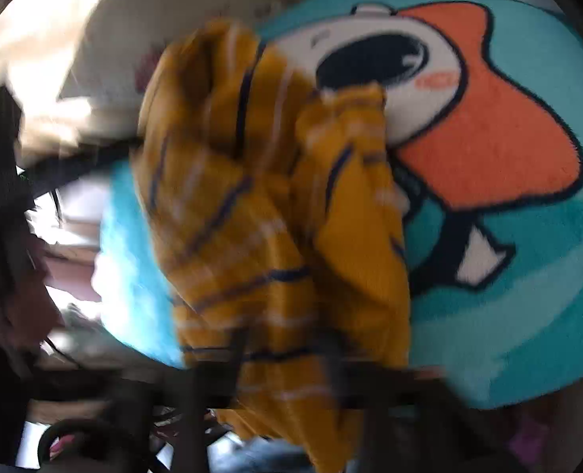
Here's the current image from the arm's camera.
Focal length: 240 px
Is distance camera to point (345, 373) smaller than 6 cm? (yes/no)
No.

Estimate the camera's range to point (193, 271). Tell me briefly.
The depth at point (193, 271) is 12.5 cm.

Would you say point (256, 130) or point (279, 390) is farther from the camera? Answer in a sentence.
Between point (256, 130) and point (279, 390), the object deeper in the scene is point (256, 130).

